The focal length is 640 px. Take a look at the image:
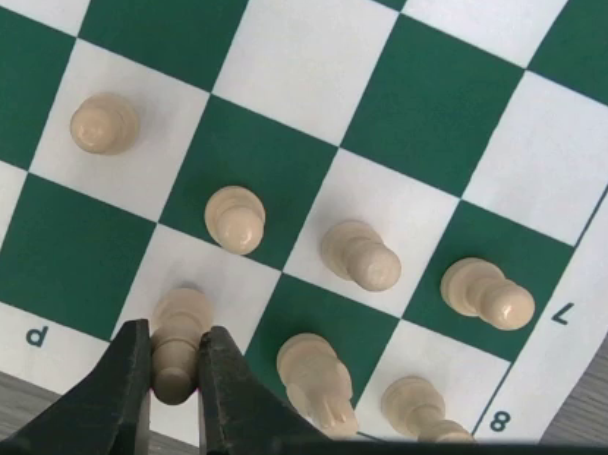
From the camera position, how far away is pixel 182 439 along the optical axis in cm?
18.1

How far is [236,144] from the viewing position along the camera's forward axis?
0.169 meters

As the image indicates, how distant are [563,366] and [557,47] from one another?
9.0 cm

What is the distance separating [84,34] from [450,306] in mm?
122

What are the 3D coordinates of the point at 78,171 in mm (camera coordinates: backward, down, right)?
(-162, -15, -60)

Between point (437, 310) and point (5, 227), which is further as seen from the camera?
point (437, 310)

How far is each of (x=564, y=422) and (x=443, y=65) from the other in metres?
0.113

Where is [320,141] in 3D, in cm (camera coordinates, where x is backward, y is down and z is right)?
(-17.3, -2.3, 0.3)

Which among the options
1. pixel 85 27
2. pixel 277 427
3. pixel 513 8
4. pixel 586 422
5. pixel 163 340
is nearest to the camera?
pixel 277 427

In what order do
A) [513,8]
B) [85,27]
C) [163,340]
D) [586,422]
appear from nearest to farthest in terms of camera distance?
[163,340], [85,27], [513,8], [586,422]

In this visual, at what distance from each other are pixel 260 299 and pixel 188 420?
4.2 centimetres

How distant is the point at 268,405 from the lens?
92mm

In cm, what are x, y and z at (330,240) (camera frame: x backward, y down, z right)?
(-17.5, 0.4, 0.6)

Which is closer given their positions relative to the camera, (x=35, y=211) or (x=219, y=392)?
(x=219, y=392)

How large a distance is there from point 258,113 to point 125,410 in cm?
10.0

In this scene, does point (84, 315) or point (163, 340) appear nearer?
point (163, 340)

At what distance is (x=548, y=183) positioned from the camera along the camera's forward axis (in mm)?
188

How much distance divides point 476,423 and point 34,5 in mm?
171

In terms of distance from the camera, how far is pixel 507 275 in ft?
0.625

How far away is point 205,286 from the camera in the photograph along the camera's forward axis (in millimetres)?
174

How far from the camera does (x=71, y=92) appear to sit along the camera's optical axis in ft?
0.519

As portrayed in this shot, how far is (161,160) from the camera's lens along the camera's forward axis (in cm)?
16.6

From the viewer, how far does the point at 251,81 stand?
0.548ft
